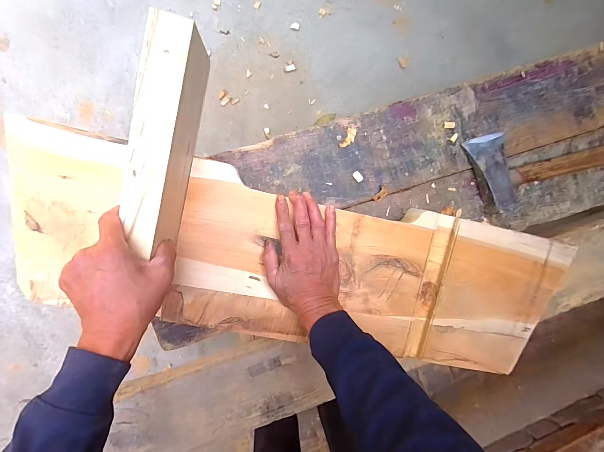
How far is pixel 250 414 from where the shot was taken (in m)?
0.59

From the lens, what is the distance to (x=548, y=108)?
553 millimetres

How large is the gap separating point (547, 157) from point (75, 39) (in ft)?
4.30

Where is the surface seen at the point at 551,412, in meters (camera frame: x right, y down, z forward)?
(1.119, 0.840, 1.347)

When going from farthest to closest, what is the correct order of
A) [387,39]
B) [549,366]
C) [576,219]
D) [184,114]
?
[549,366] → [387,39] → [576,219] → [184,114]

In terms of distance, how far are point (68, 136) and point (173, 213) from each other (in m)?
0.18

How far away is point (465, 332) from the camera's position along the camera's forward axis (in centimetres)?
51.8

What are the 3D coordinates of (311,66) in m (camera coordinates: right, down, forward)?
(0.033, -0.556, 1.028)

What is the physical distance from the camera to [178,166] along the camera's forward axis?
370mm

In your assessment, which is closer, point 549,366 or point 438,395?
point 438,395

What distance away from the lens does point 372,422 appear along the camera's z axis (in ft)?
1.01

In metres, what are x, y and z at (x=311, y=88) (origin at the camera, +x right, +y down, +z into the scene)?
(0.033, -0.480, 1.032)

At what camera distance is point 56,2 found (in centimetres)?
90.2

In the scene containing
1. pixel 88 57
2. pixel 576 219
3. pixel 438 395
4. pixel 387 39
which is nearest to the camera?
pixel 576 219

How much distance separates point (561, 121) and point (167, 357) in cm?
127.8

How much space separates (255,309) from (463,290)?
35.3cm

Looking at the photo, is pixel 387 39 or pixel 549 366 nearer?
pixel 387 39

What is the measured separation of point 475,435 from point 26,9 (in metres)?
2.23

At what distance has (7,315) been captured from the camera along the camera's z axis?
0.98 metres

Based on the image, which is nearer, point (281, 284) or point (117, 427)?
point (281, 284)

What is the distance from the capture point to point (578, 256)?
0.67 metres

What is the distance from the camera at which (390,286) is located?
49.0 cm

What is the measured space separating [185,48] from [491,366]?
681 millimetres
